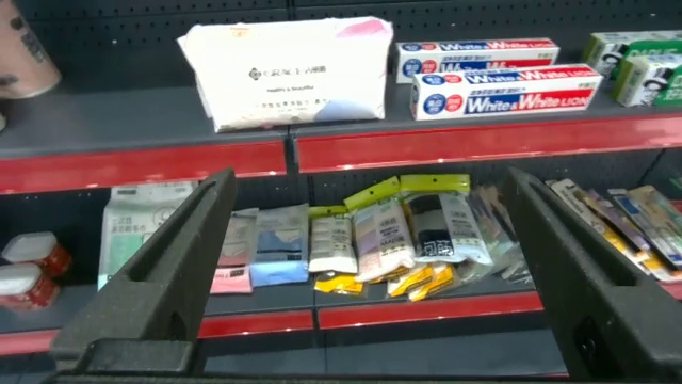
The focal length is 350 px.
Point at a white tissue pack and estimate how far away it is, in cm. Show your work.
Location: (288, 73)
Opposite edges: (195, 79), (385, 69)
Size in pixels = sqrt((385 - 195)**2 + (79 - 69)**2) = 190 px
Actual size ~ 20.1 cm
Depth = focal length * actual size / size in pixels = 350 * 20.1 / 190 = 37.0 cm
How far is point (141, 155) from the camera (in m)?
0.408
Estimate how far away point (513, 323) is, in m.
1.046
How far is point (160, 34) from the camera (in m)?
0.606
